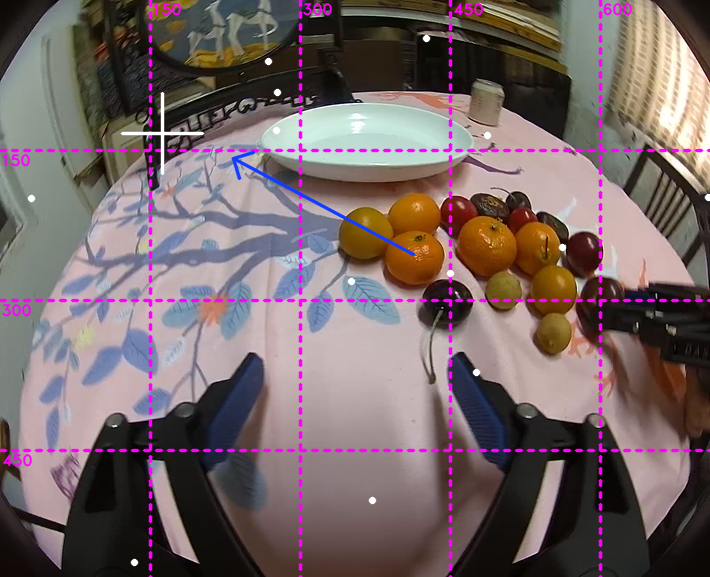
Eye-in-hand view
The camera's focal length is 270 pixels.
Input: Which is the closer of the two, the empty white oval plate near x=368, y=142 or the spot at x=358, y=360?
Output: spot at x=358, y=360
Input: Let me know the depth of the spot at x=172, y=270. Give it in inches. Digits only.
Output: 7.6
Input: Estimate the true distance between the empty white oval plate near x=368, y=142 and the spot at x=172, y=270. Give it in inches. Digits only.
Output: 10.8
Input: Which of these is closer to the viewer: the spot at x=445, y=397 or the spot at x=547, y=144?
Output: spot at x=445, y=397
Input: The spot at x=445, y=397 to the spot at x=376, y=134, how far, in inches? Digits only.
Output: 13.4
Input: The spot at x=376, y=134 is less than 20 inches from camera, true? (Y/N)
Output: Y
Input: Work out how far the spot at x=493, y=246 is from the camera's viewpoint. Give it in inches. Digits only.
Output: 6.5
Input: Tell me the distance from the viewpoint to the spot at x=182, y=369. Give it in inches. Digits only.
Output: 5.5
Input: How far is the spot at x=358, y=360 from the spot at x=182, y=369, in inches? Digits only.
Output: 4.4
